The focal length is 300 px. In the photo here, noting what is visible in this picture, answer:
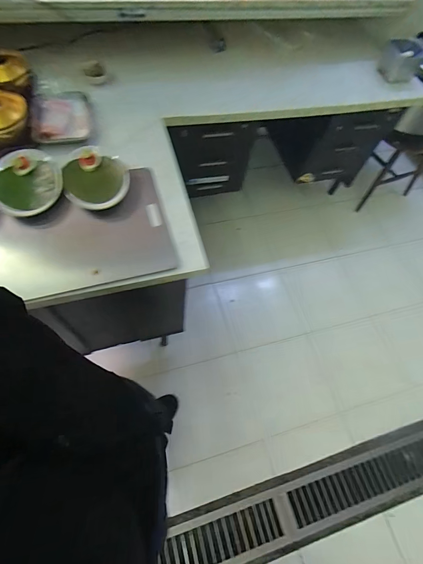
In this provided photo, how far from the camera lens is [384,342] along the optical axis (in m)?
1.625

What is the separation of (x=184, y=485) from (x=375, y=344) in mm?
1158

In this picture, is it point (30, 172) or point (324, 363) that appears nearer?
point (30, 172)

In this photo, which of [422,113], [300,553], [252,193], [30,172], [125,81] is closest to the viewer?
[30,172]

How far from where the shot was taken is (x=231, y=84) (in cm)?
145.6

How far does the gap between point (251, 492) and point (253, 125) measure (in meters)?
1.551

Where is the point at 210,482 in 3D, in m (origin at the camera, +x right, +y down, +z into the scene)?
(-0.004, 0.832, 1.268)

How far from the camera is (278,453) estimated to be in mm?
1328

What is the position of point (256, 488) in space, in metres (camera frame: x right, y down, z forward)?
(0.185, 0.855, 1.265)

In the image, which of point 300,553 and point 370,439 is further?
point 370,439

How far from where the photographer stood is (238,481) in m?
1.276

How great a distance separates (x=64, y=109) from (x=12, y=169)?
30.3 centimetres

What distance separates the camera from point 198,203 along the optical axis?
171.5 centimetres

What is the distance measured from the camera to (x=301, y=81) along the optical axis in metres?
1.475

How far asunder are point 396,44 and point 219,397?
1731 mm

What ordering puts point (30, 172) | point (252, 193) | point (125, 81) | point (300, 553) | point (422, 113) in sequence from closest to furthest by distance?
point (30, 172) → point (300, 553) → point (125, 81) → point (422, 113) → point (252, 193)

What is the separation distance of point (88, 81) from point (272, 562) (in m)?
1.994

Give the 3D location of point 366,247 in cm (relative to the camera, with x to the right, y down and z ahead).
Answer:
(94.4, -21.0, 185.3)

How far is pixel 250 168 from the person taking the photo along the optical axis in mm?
1983

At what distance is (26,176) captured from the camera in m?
0.912

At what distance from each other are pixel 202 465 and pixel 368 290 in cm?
127.5

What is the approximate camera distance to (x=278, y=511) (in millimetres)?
1239

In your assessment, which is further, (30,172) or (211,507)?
(211,507)
